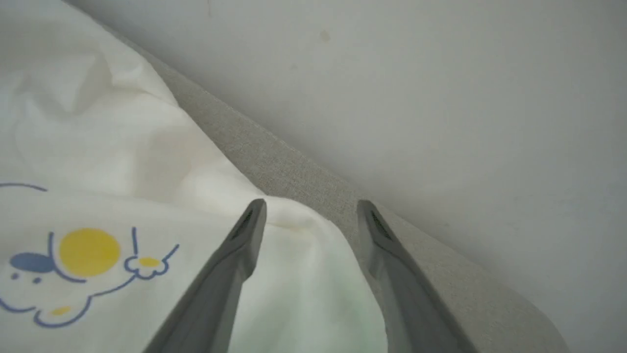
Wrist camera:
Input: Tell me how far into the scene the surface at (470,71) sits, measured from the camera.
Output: 18.2 centimetres
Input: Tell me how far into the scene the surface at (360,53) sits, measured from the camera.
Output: 20.8 centimetres
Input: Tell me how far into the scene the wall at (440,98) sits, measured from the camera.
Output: 20.8 centimetres
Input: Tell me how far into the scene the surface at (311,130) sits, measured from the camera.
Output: 30.4 centimetres
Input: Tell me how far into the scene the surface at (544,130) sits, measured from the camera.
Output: 18.9 centimetres
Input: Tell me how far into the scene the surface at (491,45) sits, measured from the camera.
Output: 16.5 centimetres
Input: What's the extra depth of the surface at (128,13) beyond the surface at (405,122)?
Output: 4.7 centimetres
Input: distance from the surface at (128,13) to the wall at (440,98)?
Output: 37.2 centimetres
